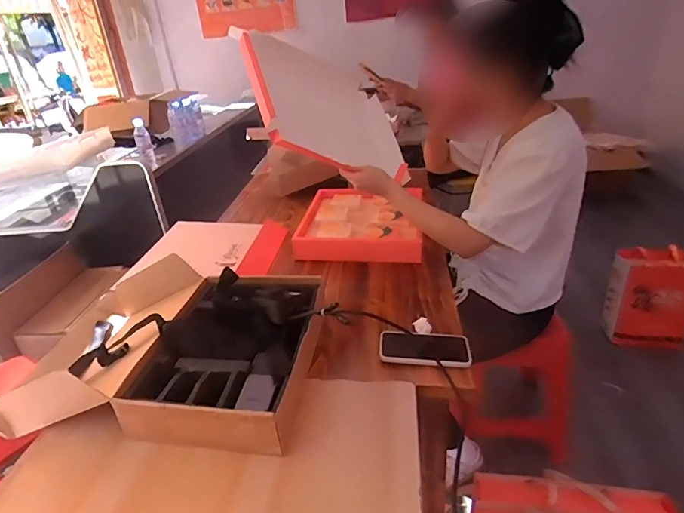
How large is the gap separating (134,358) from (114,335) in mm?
182

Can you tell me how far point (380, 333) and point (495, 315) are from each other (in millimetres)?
685

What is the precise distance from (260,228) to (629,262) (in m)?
1.780

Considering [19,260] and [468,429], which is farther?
[19,260]

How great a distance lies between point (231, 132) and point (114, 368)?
5.610 feet

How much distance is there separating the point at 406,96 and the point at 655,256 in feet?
4.541

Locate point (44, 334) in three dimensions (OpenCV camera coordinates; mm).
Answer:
(-1020, 267, 1464)

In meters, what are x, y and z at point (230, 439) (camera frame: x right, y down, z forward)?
(-0.159, 0.259, 0.625)

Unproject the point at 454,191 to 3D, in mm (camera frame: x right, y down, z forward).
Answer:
(436, -253, 1788)

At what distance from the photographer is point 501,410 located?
1578mm

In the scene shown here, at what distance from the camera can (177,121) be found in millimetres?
2129

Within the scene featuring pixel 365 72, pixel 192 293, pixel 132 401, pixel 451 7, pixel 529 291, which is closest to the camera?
pixel 132 401

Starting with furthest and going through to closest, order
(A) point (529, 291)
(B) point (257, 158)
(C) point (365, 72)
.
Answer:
(C) point (365, 72), (B) point (257, 158), (A) point (529, 291)

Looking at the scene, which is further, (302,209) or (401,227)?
(302,209)

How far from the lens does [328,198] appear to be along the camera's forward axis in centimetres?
140.8

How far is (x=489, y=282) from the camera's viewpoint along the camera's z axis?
1.237 meters

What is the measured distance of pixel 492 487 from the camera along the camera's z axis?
1.042 metres

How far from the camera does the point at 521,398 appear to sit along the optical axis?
5.327 feet

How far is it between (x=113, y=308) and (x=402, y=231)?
0.747 meters

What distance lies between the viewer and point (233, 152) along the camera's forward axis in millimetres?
2346

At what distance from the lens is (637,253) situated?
2167 millimetres

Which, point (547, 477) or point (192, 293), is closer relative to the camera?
point (192, 293)

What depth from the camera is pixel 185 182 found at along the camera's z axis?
96.55 inches
